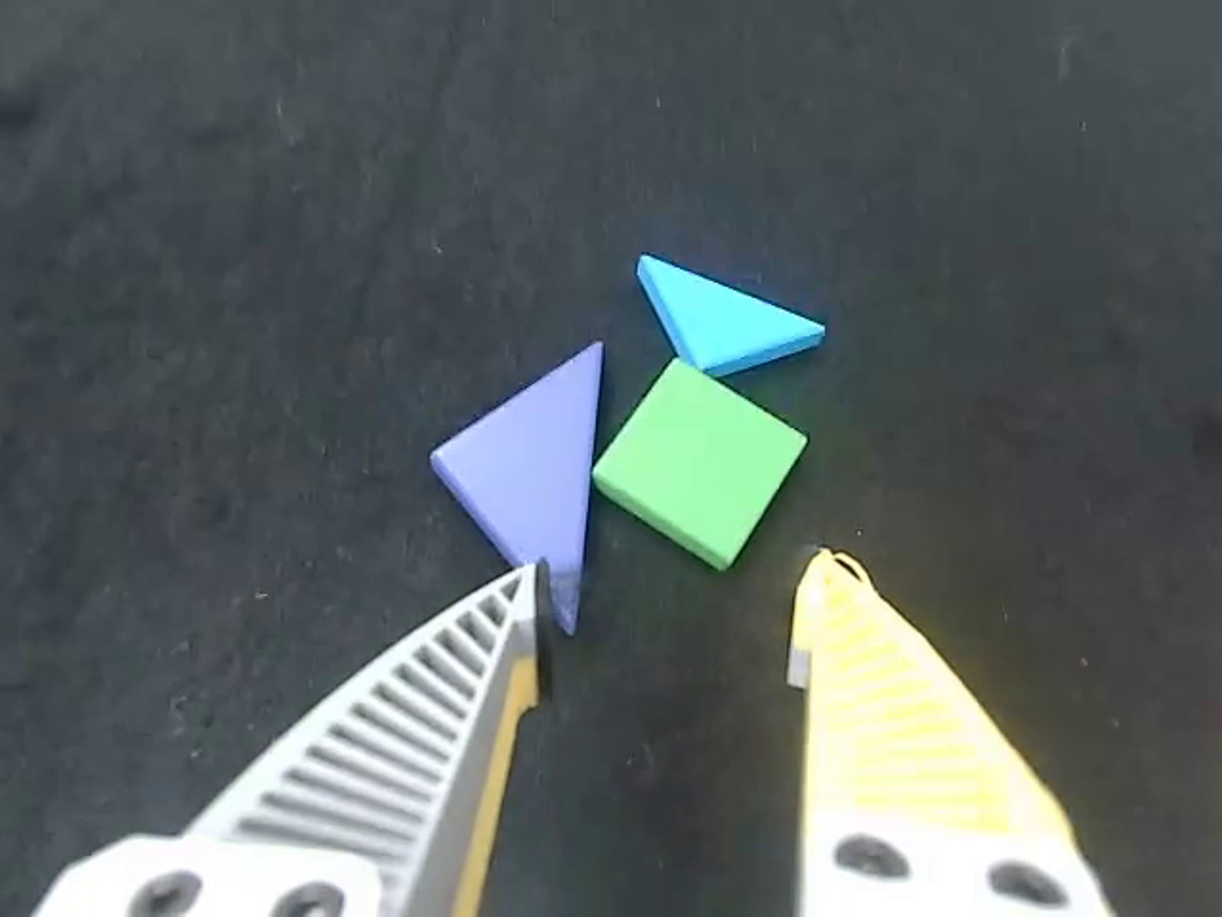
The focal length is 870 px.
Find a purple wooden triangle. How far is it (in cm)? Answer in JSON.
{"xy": [531, 472], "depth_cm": 18.1}
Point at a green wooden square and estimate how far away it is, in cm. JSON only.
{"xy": [697, 461], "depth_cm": 18.5}
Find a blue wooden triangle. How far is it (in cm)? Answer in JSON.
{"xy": [726, 319], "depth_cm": 20.1}
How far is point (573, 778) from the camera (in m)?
0.167
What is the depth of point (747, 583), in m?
0.185
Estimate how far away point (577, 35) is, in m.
0.245
